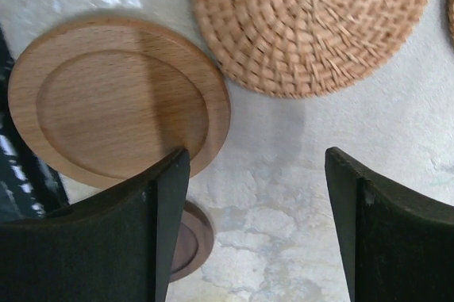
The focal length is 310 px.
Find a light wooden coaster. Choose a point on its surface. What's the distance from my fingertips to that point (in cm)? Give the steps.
Where the fingertips would meet: at (256, 152), depth: about 15.0 cm
Light wooden coaster: at (109, 92), depth: about 12.8 cm
Ahead = object depth - fingertip depth = 12.8 - 15.0 = -2.2 cm
Right of the fingertips: about -6.0 cm
Down from the fingertips: about -2.7 cm
Total distance = sqrt(ahead^2 + right^2 + down^2) = sqrt((-2.2)^2 + (-6.0)^2 + (-2.7)^2) = 6.9 cm
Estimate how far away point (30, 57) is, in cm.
11.4
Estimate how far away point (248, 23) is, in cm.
12.2
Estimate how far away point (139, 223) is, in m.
0.088
